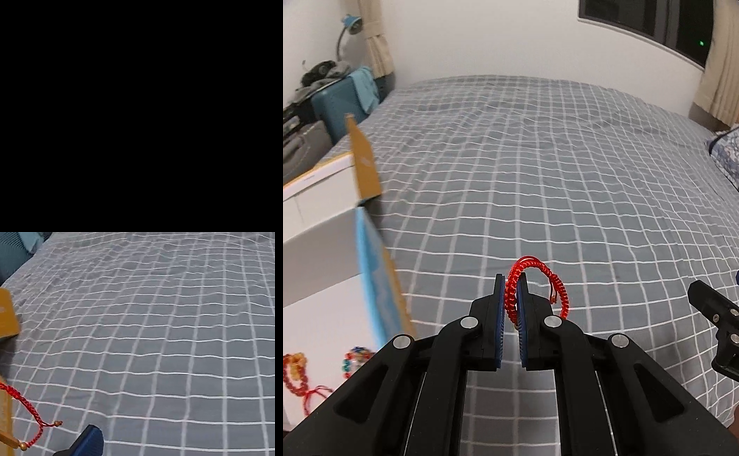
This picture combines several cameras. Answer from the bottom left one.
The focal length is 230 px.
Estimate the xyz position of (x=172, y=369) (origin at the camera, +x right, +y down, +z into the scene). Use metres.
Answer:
(0.051, 0.036, 0.327)

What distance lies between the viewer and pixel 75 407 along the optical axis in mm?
327

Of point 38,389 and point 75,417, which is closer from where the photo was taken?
point 75,417

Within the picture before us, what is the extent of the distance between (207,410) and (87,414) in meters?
0.168

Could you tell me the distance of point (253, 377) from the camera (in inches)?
11.14

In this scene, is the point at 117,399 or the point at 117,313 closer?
the point at 117,399

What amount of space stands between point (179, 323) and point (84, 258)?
21.30 inches

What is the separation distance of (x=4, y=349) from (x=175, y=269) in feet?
1.572

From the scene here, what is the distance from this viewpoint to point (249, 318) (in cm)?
37.0

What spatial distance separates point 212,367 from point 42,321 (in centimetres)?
42.7

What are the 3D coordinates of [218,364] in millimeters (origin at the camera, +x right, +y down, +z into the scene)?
(116, 29, 315)

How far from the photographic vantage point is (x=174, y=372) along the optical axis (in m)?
0.322

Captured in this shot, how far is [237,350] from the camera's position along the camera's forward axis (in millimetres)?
325

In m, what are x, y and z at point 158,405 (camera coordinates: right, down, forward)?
(0.026, 0.080, 0.294)

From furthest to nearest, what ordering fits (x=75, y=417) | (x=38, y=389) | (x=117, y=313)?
1. (x=117, y=313)
2. (x=38, y=389)
3. (x=75, y=417)

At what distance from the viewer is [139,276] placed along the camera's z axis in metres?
0.591

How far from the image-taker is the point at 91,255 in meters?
0.788

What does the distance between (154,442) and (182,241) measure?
0.639 meters

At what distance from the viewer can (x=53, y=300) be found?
0.610 meters

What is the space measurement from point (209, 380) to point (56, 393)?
241 mm

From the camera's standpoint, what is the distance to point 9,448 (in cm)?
30.2

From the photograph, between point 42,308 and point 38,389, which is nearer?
point 38,389

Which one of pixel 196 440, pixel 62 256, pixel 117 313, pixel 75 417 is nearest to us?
pixel 196 440
